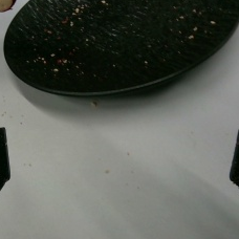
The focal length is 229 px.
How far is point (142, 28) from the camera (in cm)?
20.0
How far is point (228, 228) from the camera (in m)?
0.11
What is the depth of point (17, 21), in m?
0.23
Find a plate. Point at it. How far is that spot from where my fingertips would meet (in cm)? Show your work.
Where the fingertips would meet: at (116, 126), depth: about 11.2 cm
Plate: at (123, 37), depth: about 20.0 cm
Ahead = object depth - fingertip depth = 20.0 - 11.2 = 8.8 cm
Right of the fingertips: about 1.3 cm
Down from the fingertips: about -7.3 cm
Total distance = sqrt(ahead^2 + right^2 + down^2) = sqrt(8.8^2 + 1.3^2 + (-7.3)^2) = 11.5 cm
